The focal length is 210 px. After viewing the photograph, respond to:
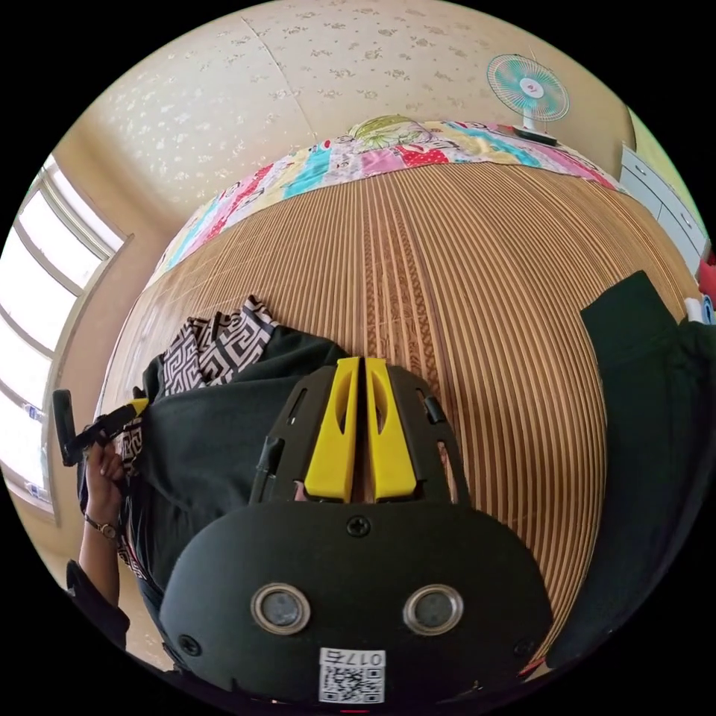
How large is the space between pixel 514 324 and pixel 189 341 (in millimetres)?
428

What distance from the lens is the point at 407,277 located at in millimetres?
215

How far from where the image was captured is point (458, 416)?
0.151 m

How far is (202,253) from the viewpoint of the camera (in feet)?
1.527

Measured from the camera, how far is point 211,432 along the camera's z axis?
0.189 m

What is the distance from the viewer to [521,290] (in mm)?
169

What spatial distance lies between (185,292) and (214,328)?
0.289 meters

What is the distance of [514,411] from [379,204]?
35.7 cm

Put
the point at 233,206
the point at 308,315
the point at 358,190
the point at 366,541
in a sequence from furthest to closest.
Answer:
the point at 233,206 > the point at 358,190 > the point at 308,315 > the point at 366,541

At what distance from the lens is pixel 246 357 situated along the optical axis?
0.731 ft

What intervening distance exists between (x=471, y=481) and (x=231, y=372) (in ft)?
0.852

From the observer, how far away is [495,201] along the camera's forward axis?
0.770 ft

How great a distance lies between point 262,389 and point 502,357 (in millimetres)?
225

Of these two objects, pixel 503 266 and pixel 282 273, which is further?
pixel 282 273

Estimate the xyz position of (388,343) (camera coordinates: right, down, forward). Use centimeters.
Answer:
(2.8, -2.2, 19.3)

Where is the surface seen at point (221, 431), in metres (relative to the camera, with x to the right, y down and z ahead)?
(-0.144, 0.067, 0.187)

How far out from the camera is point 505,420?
0.137 m

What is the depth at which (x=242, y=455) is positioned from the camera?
0.566ft

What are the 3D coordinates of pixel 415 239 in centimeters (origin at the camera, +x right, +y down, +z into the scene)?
(7.3, -16.4, 23.6)

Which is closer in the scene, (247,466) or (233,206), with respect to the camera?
(247,466)

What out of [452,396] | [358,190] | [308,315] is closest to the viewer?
[452,396]

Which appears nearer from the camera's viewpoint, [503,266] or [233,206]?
[503,266]

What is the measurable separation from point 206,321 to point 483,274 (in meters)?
0.401
